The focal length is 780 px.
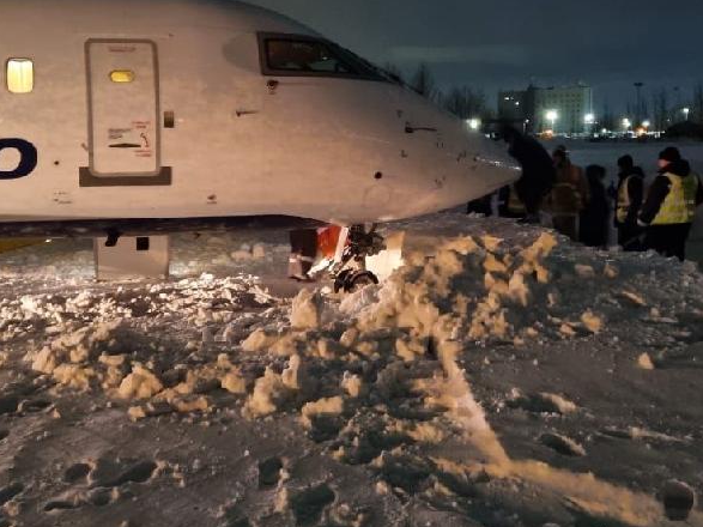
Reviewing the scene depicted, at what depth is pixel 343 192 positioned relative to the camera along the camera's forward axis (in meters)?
8.79

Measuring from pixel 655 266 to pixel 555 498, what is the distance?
544 cm

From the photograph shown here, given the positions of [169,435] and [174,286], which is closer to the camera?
[169,435]

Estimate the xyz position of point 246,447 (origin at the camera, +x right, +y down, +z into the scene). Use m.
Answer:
(-0.64, 1.11, 4.78)

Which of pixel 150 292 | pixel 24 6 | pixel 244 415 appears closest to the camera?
pixel 244 415

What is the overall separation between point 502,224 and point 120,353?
8.04 m

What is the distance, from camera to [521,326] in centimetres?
665

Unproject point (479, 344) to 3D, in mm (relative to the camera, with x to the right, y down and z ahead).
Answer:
(1010, 635, 6280)

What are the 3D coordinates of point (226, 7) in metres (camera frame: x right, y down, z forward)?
(-1.39, -2.84, 8.51)

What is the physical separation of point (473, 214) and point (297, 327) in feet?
28.8

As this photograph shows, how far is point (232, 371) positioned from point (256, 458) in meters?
1.33

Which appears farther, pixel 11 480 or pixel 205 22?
pixel 205 22

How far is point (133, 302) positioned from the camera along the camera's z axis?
8.99m

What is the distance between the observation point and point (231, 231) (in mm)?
8913

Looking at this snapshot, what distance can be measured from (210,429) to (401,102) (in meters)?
5.03

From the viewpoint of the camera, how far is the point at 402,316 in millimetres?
6954

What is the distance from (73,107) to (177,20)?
1.45 m

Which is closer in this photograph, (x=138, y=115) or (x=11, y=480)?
(x=11, y=480)

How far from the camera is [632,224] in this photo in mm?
11701

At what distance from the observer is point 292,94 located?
842 cm

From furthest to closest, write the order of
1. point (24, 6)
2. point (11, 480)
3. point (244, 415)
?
point (24, 6) → point (244, 415) → point (11, 480)

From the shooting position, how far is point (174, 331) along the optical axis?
7424mm

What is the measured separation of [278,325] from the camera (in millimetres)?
7489
